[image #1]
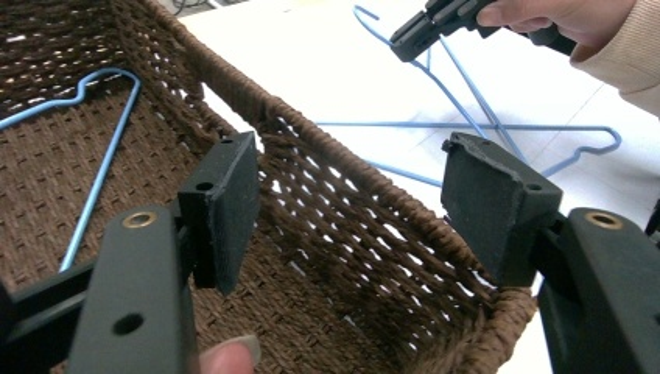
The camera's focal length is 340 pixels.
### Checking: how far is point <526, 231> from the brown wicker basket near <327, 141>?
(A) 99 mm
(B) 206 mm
(A) 99 mm

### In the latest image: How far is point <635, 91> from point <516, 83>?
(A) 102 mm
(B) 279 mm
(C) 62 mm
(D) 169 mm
(D) 169 mm

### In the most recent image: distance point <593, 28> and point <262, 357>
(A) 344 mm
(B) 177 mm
(A) 344 mm

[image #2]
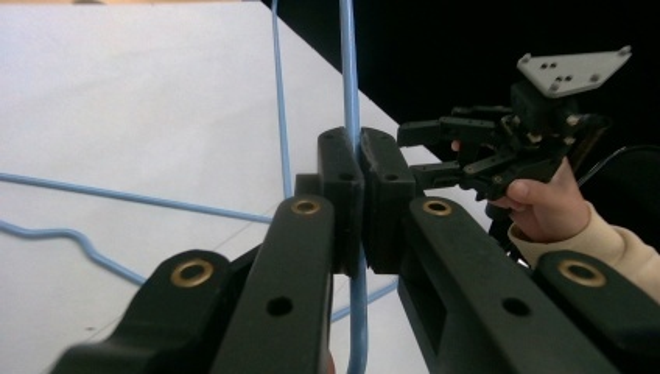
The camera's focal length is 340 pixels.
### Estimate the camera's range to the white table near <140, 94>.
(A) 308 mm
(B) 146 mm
(A) 308 mm

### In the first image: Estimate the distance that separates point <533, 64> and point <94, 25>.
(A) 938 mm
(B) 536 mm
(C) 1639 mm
(B) 536 mm

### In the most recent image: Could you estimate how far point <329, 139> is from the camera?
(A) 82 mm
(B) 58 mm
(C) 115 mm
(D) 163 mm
(C) 115 mm

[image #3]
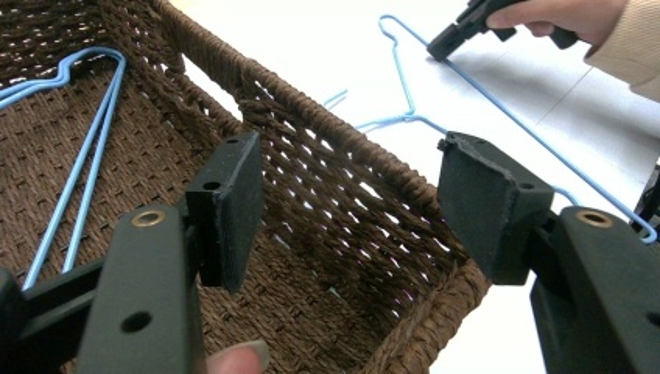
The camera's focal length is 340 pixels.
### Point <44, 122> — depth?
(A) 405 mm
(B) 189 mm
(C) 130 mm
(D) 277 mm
(D) 277 mm

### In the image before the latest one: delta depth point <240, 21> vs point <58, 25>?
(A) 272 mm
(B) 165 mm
(B) 165 mm

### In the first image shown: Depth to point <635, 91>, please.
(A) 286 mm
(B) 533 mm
(A) 286 mm

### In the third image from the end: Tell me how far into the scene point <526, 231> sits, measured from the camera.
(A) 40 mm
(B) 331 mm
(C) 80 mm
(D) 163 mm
(C) 80 mm

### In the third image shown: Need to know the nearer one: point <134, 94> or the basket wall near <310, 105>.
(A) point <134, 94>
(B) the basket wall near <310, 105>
(B) the basket wall near <310, 105>

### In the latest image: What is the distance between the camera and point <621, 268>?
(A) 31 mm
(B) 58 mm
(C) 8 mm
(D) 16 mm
(B) 58 mm

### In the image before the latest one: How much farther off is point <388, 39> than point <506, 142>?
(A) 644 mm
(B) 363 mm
(A) 644 mm

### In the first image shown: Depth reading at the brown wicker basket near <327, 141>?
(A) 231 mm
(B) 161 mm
(B) 161 mm

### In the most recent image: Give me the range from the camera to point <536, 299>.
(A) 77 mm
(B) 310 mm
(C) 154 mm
(A) 77 mm

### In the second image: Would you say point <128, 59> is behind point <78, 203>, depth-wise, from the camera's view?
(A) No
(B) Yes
(B) Yes

